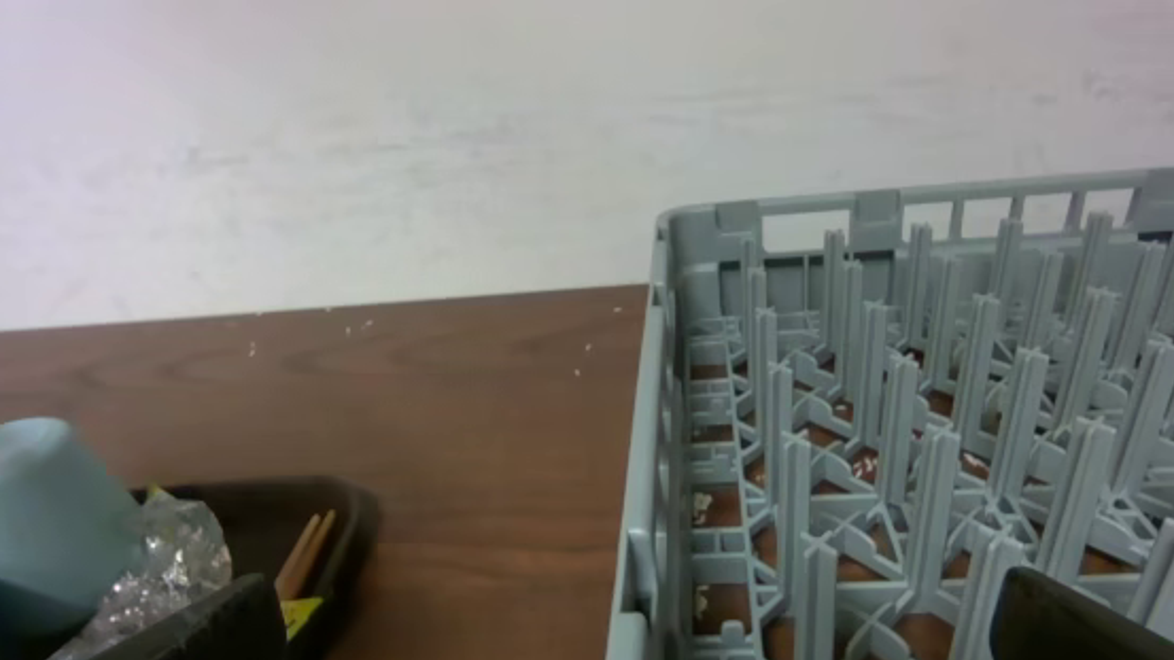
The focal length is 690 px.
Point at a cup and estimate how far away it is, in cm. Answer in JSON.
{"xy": [52, 508], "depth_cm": 29.7}
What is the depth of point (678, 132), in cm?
55.2
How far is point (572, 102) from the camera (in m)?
0.546
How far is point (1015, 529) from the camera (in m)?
0.305
